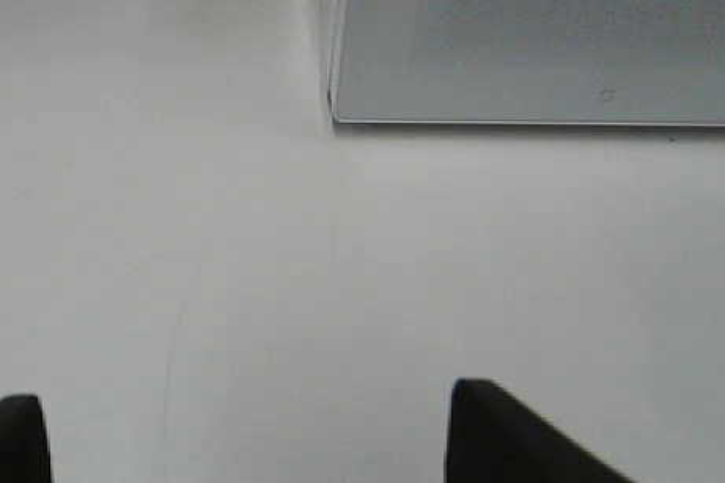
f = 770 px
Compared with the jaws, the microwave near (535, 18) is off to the right.
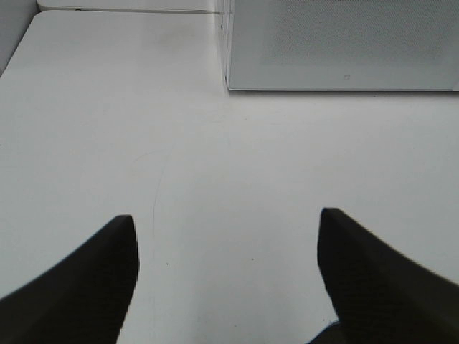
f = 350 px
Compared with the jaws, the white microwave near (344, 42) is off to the right.
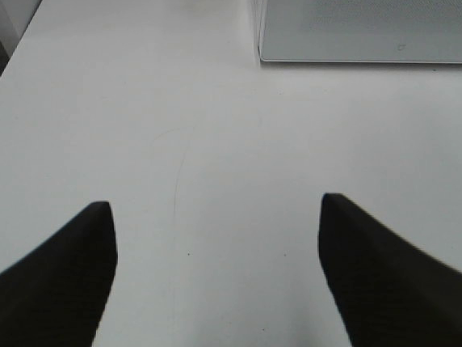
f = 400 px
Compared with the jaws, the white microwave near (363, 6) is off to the right.
